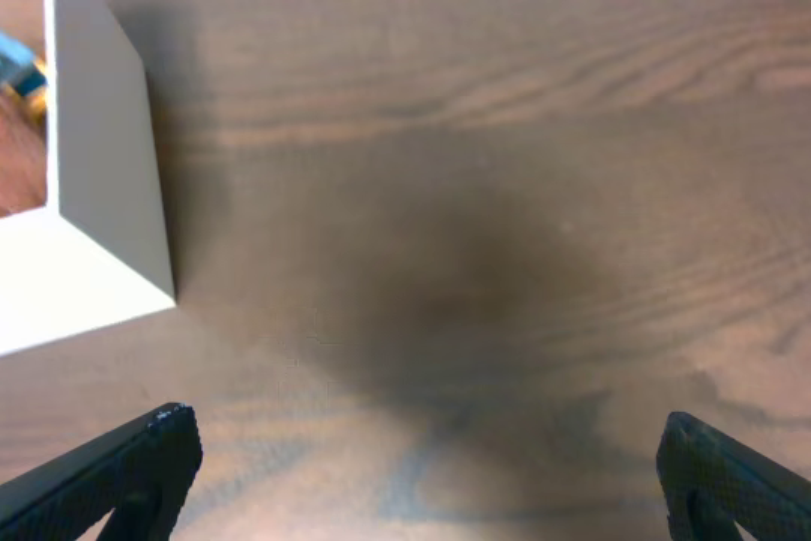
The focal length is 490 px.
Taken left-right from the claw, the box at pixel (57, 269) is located 6 inches to the left.
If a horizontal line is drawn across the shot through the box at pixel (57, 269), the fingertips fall below it.
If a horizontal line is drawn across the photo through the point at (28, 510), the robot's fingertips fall above it.
